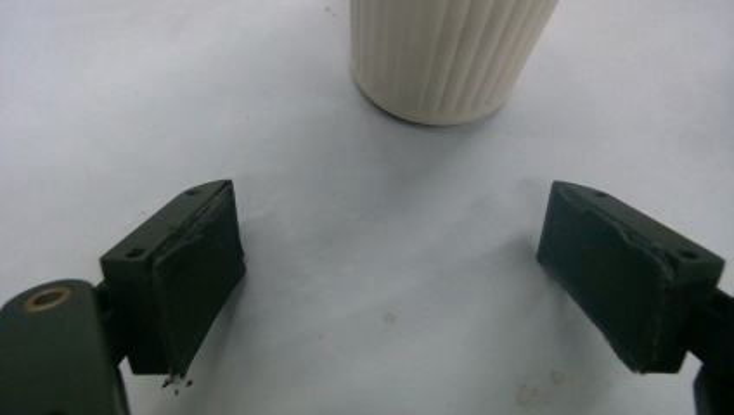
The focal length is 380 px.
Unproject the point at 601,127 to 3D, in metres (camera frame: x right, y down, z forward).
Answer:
(0.077, -0.027, 0.123)

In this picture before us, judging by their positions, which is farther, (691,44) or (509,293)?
(691,44)

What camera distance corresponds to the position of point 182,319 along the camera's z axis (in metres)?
0.07

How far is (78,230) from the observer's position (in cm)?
10.6

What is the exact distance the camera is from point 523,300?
3.95 inches

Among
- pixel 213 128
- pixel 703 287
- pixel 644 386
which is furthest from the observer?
pixel 213 128

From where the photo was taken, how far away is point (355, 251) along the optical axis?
105 mm

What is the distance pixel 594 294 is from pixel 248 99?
0.371ft

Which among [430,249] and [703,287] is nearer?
[703,287]

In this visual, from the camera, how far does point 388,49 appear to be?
0.10 metres

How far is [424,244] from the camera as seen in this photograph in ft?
0.35

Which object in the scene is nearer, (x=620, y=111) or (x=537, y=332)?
(x=537, y=332)

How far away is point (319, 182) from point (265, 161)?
18mm

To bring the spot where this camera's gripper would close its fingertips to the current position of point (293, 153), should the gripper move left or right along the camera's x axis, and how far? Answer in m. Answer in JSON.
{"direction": "left", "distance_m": 0.033}

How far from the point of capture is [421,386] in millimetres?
92

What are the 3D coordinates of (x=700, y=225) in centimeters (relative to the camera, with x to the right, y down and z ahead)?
(9.7, 0.5, 10.9)

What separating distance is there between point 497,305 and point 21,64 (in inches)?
6.87

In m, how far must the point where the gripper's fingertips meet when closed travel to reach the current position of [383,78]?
0.04

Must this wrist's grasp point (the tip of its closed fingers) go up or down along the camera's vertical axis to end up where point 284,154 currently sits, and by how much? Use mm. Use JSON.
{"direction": "up", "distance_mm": 18}

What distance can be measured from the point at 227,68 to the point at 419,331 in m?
0.11

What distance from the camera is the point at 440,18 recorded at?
0.09 meters

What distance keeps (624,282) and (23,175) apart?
6.29 inches

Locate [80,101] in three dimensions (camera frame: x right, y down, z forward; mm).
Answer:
(-95, -36, 124)

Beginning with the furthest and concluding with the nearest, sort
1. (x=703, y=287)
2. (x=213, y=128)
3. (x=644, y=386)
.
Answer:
(x=213, y=128), (x=644, y=386), (x=703, y=287)

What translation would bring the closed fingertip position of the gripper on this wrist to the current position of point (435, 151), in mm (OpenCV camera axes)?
(12, -20, 7)

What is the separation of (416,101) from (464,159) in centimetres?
2.4

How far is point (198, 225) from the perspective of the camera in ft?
0.24
